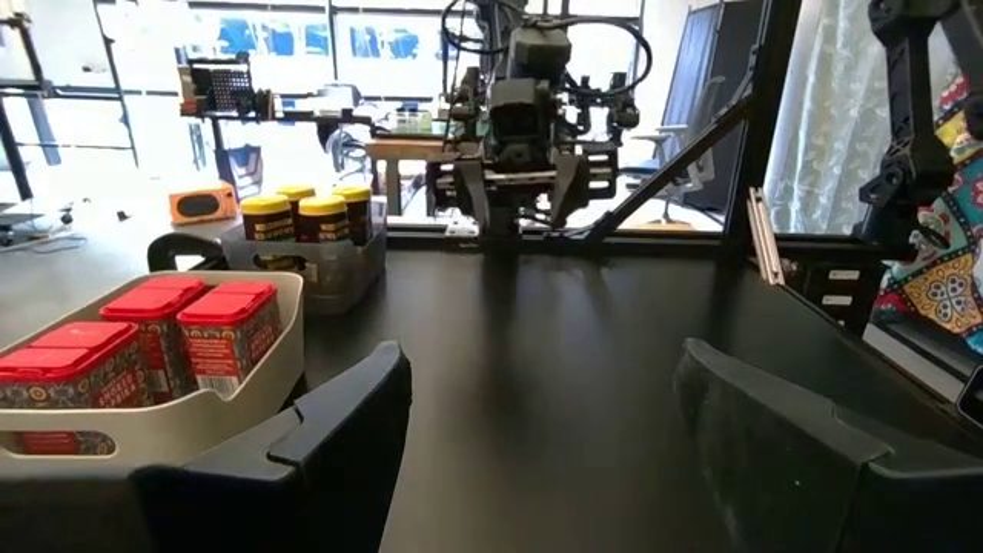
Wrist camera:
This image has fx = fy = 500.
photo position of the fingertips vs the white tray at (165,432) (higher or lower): higher
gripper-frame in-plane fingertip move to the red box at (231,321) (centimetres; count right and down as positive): [-19.4, 8.6]
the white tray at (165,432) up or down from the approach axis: down
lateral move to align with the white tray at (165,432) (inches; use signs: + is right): -7.3
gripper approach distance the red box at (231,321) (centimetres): 21.7
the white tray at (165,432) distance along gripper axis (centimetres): 12.1
